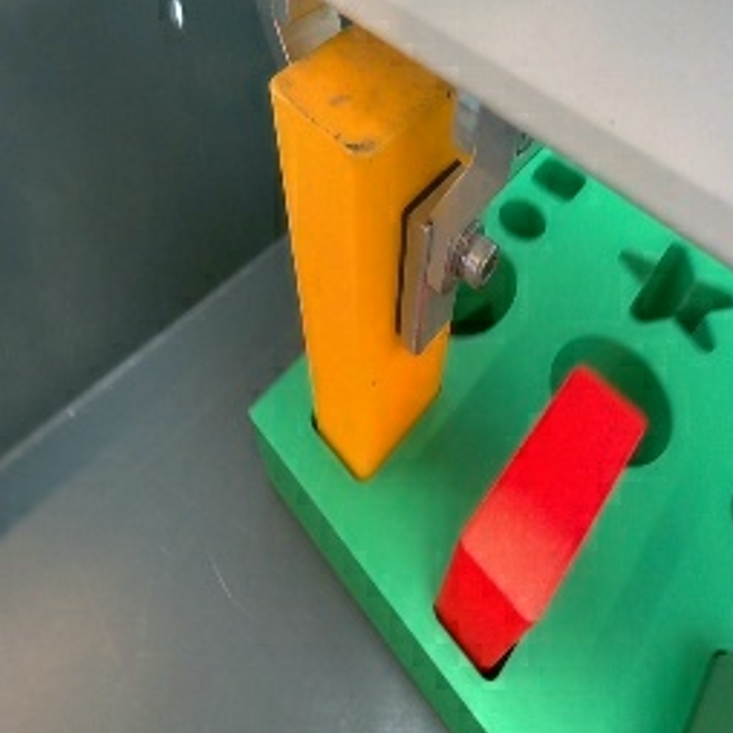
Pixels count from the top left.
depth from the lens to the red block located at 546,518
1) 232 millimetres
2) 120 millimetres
2) 120 millimetres

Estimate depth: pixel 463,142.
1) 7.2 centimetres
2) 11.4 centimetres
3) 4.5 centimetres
2) 11.4 centimetres

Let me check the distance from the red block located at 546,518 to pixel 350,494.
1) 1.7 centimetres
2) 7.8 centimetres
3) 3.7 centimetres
2) 7.8 centimetres

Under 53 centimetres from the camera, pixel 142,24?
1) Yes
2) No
1) Yes

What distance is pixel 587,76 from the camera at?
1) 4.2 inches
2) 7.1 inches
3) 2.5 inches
3) 2.5 inches

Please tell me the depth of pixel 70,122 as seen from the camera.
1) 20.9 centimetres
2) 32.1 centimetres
1) 20.9 centimetres

